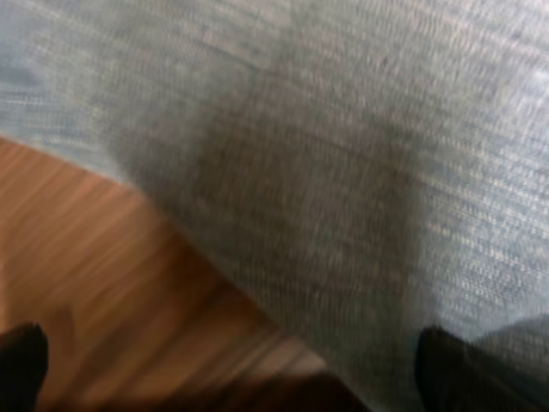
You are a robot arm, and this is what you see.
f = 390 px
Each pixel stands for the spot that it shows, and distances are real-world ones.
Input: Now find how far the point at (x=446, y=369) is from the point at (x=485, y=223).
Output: approx. 3.4 cm
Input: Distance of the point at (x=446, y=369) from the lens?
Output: approx. 8.7 cm
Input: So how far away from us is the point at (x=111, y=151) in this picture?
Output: approx. 9.4 cm
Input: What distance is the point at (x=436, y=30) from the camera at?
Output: approx. 8.8 cm
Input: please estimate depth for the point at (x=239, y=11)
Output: approx. 8.7 cm
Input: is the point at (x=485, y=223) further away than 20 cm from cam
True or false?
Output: false
